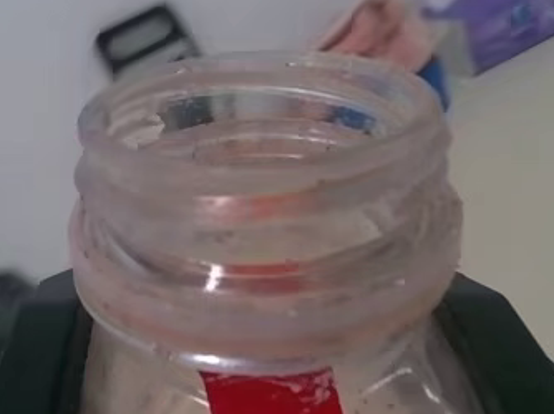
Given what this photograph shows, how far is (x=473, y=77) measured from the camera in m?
0.701

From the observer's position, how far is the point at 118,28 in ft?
1.875

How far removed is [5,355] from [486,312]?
5.2 centimetres

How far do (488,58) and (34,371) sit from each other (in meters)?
0.695

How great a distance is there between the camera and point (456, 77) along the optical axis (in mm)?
718

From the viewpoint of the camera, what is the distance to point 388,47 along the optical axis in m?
0.631

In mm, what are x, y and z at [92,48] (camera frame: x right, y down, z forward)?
(-165, -142, 575)

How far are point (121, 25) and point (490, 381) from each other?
559mm

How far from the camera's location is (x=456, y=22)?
0.689 m

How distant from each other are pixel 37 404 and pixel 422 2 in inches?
28.75

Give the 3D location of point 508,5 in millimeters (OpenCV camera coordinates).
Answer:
(228, -202, 692)

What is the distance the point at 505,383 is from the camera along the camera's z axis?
6.8 centimetres

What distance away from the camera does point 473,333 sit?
0.237 ft

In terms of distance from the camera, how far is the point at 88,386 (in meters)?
0.065

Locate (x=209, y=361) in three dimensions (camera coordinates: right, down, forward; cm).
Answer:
(-0.7, 1.5, 6.4)

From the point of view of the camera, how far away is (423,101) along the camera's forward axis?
0.081 meters
